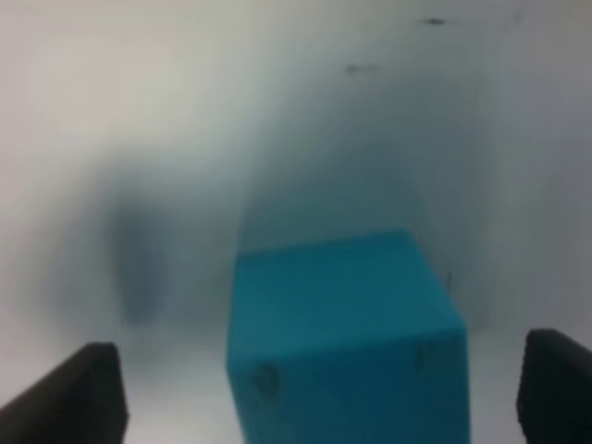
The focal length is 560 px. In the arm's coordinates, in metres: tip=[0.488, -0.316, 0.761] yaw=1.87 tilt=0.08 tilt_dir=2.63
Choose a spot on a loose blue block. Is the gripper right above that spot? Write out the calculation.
Loose blue block: at (347, 333)
Spot straight below the gripper: (315, 368)
Error right in the picture ≈ 0.003 m
Error up in the picture ≈ 0.021 m
Picture right, in the arm's axes = (cos(yaw), sin(yaw)) = (cos(1.87), sin(1.87)) = (-0.295, 0.956)
Picture up, in the arm's axes = (-sin(yaw), cos(yaw)) = (-0.956, -0.295)
Move = error right · picture right + error up · picture up = 0.003 · (-0.295, 0.956) + 0.021 · (-0.956, -0.295) = (-0.021, -0.003) m
New position = tip + move = (0.488, -0.316) + (-0.021, -0.003) = (0.467, -0.319) m
Length of the move = √((-0.021)² + (-0.003)²) = 0.021 m
Lined up (within 0.02 m)? 0.021 ≥ 0.02, so no
